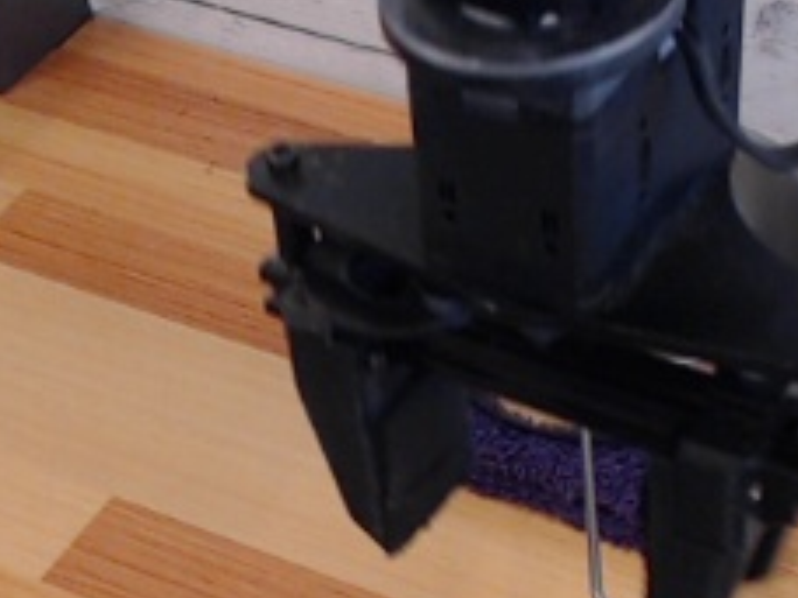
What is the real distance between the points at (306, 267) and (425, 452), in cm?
3.9
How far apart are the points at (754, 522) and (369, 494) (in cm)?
7.0
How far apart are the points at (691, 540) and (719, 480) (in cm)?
1.5
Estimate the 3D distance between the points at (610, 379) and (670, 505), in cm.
2.1
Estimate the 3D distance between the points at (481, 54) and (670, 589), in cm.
9.4
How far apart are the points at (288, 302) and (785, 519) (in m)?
0.084
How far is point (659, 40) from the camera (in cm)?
26.7
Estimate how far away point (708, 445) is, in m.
0.296
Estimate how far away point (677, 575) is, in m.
0.315
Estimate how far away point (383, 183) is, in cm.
32.1
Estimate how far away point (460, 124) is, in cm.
28.4
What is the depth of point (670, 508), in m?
0.306
